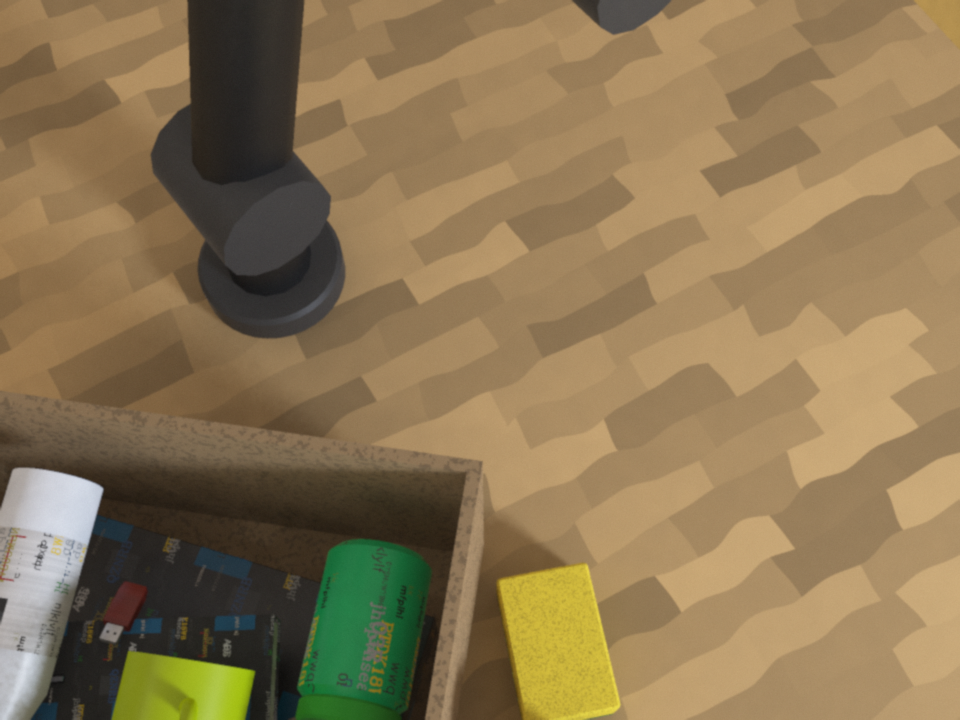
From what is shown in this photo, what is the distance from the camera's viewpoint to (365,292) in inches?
39.31

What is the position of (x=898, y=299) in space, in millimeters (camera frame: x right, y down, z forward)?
(390, -56, 992)

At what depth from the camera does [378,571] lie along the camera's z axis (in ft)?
2.296

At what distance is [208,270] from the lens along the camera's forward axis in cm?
96.9

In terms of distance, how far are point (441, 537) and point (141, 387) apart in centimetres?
31.6

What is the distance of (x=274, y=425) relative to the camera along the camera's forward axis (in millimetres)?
944

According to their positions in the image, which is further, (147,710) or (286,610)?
(286,610)

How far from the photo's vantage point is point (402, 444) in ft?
3.070

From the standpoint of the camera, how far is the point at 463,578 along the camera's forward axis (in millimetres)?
665

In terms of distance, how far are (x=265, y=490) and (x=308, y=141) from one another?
41.1 centimetres

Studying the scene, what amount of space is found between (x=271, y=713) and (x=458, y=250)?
467 millimetres

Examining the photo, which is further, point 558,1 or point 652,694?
point 558,1

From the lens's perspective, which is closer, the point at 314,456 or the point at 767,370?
the point at 314,456

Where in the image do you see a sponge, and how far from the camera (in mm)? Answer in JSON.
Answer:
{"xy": [557, 645], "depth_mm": 824}

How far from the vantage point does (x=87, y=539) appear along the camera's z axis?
72.4 centimetres

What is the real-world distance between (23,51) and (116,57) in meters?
0.099

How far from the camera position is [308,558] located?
89.1 cm

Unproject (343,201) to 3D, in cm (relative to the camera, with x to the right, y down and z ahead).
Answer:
(-13.3, -15.5, 104.0)

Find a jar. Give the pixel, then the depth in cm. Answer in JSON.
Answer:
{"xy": [364, 633], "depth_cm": 68.0}
